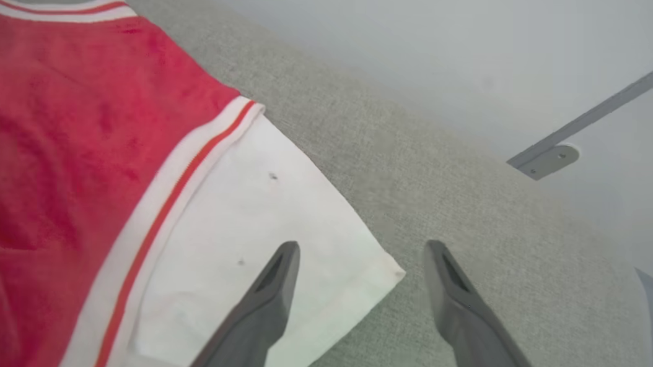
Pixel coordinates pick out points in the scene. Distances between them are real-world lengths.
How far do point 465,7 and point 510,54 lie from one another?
0.218 ft

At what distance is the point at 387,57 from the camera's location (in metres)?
0.37

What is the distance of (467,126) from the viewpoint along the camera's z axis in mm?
395

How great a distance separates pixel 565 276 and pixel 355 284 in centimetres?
15.5

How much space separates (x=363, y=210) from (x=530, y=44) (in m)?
0.26

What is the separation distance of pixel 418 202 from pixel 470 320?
0.423 ft

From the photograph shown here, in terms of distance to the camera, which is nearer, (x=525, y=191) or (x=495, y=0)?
(x=525, y=191)

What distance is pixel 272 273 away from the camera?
91mm

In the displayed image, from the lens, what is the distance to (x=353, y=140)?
8.24 inches

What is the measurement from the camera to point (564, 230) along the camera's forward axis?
21.0cm

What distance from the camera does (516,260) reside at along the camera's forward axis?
0.19m

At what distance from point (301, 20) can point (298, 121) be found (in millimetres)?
223

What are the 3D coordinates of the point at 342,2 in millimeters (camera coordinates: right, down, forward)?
(18, -188, 341)

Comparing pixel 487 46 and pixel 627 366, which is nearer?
pixel 627 366

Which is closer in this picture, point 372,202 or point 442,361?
point 442,361

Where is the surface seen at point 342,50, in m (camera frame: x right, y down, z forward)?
(0.020, -0.157, 0.384)

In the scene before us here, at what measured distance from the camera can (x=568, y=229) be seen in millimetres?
212

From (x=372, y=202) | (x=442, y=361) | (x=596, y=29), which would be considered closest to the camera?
(x=442, y=361)

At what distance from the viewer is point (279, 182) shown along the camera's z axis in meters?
0.18

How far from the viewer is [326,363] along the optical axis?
0.14 m

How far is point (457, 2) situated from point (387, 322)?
29.4 centimetres

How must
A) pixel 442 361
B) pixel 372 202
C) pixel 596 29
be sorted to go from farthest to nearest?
1. pixel 596 29
2. pixel 372 202
3. pixel 442 361

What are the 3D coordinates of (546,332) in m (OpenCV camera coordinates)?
(0.139, 0.094, 0.170)
